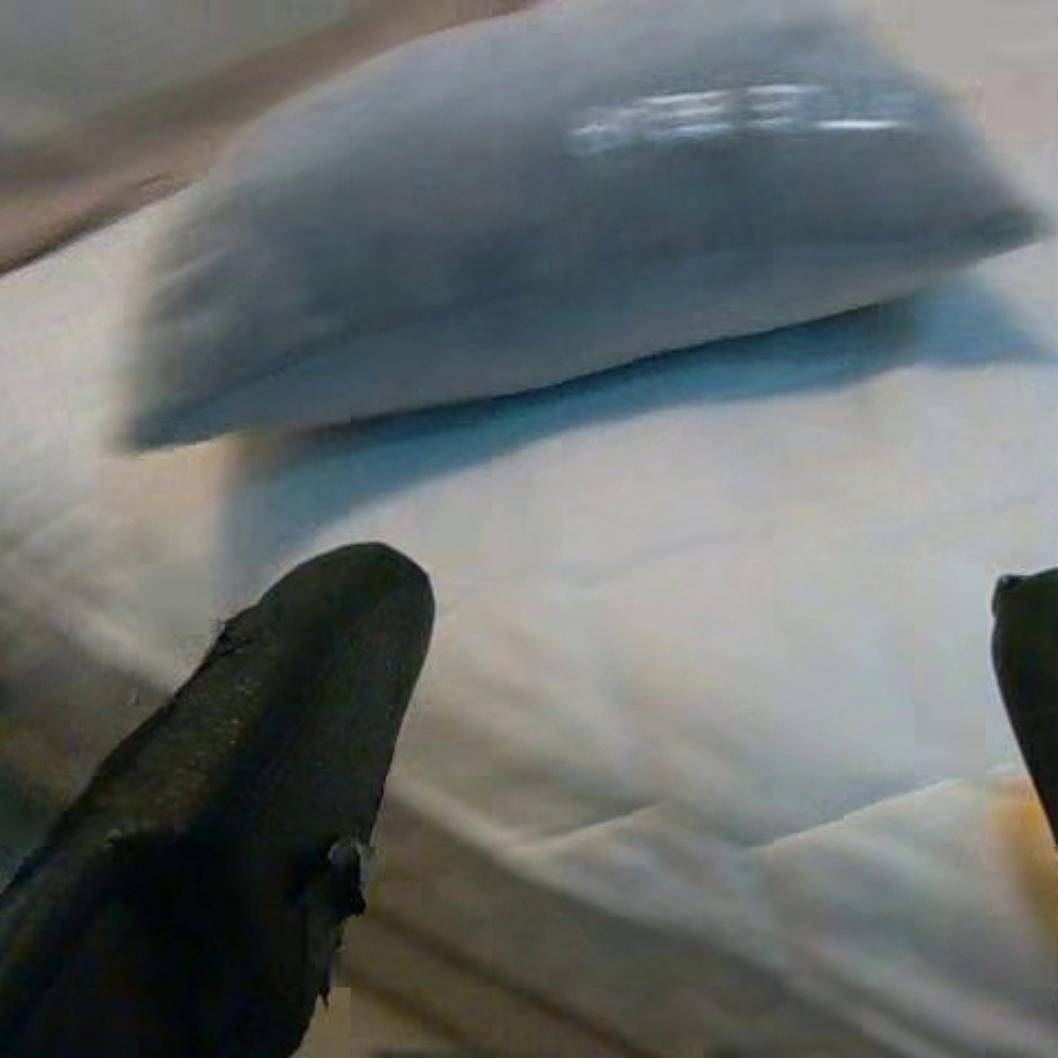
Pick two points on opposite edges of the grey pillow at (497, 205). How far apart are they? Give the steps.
True size ≈ 33.7 cm
Endpoints: (150, 293), (937, 95)
Size in the image = √((937 - 150)² + (293 - 95)²) = 812 px
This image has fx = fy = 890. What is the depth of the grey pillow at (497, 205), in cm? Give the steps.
Distance from the camera = focal length · true size / size in the image = 890 · 33.7 / 812 = 36.9 cm
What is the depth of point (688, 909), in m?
0.329
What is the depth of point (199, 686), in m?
0.069
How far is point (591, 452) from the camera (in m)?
0.412
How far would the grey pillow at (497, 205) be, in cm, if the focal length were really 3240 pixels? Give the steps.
Distance from the camera = focal length · true size / size in the image = 3240 · 33.7 / 812 = 134.5 cm
